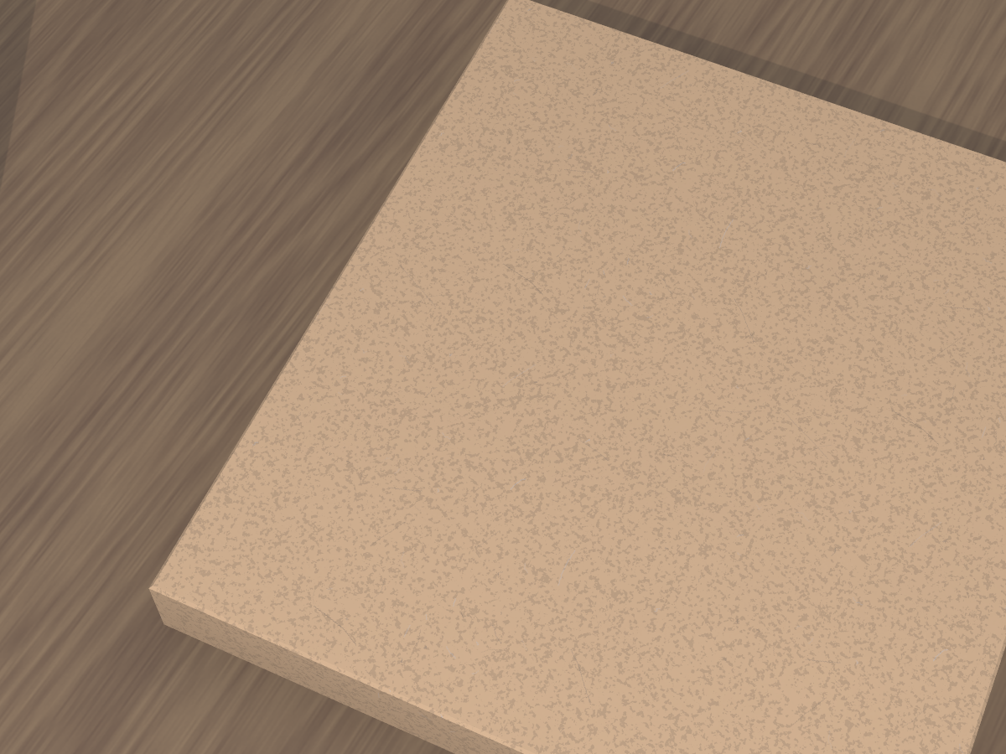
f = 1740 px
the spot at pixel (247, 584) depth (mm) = 411
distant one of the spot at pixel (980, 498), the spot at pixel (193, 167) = spot at pixel (193, 167)
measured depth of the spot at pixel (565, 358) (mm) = 443
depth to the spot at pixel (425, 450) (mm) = 429
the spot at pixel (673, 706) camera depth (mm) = 395
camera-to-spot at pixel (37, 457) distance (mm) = 454
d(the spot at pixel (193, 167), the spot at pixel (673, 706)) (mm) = 216
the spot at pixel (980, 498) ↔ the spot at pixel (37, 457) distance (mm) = 240
